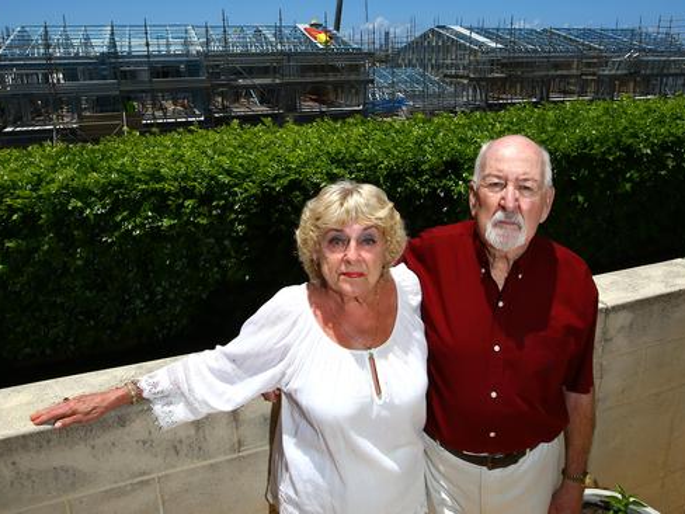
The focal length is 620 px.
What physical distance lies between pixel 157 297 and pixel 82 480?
1.32m

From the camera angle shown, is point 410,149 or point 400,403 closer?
point 400,403

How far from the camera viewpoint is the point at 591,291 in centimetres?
228

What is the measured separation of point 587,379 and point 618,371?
116cm

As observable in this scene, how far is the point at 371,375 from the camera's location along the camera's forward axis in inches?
78.4

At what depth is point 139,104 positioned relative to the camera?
74.4 feet

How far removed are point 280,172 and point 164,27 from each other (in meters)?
23.5

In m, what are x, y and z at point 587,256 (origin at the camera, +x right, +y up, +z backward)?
(1.96, 0.01, -4.89)

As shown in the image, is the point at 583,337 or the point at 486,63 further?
the point at 486,63

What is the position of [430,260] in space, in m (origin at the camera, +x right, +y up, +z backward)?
(0.33, -0.01, -2.33)

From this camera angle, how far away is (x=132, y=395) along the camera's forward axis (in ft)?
7.36

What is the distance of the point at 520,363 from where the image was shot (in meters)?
2.15

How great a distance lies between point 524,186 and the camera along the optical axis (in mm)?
2199

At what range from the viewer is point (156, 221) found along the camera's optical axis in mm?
3390

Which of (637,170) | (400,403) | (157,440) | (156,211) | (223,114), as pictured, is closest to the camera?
(400,403)

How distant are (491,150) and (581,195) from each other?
2549 mm

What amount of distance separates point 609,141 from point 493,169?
278cm

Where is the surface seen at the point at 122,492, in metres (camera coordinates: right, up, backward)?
(-0.86, -0.92, -2.50)

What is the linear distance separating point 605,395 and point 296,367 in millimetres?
2126

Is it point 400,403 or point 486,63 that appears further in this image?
point 486,63

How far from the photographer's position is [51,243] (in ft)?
10.7

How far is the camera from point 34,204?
10.6ft

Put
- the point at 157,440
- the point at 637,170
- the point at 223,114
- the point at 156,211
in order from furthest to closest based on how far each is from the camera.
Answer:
the point at 223,114 > the point at 637,170 > the point at 156,211 > the point at 157,440
